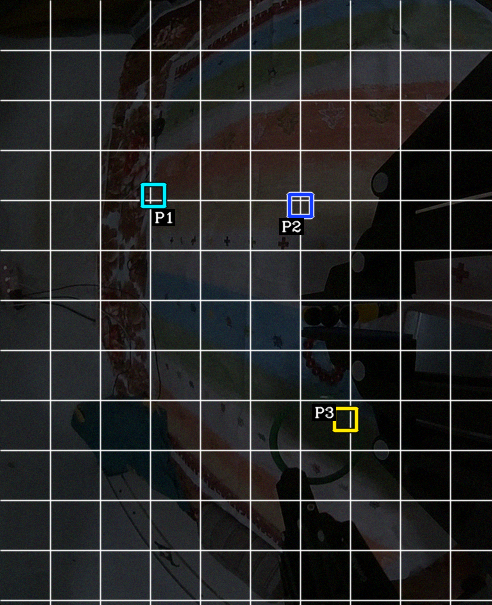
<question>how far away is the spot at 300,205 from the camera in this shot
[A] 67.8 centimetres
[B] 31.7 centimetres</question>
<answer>[B] 31.7 centimetres</answer>
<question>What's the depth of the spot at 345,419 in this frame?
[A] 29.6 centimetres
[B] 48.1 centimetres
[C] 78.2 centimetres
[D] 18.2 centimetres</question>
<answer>[A] 29.6 centimetres</answer>
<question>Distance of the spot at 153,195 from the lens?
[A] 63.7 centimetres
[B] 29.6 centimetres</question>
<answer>[A] 63.7 centimetres</answer>
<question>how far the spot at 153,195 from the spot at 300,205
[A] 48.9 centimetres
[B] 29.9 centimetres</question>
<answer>[A] 48.9 centimetres</answer>
